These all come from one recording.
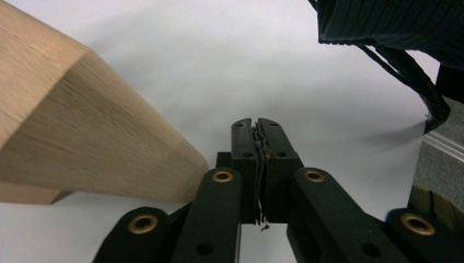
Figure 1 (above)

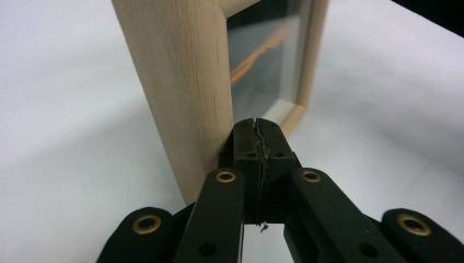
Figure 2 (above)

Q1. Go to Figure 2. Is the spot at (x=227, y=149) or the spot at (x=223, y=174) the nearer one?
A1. spot at (x=223, y=174)

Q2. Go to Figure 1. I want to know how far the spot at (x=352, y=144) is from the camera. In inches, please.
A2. 7.7

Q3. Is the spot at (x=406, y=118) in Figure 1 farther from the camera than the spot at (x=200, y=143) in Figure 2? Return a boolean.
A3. true

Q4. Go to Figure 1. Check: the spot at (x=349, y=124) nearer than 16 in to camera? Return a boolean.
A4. true

